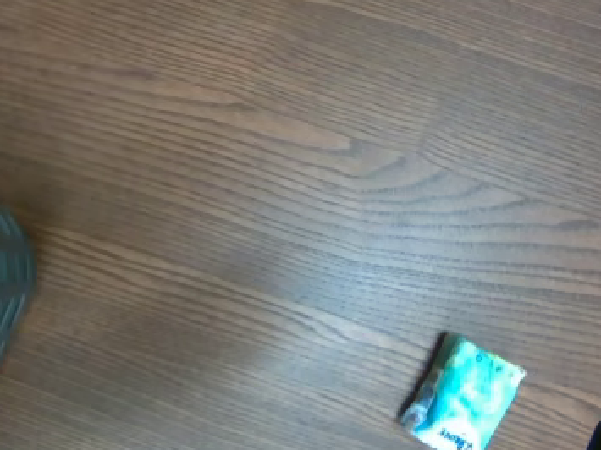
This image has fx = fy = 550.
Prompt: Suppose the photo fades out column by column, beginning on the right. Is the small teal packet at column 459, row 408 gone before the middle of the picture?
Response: yes

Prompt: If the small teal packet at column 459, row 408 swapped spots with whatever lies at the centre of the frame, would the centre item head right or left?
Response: right

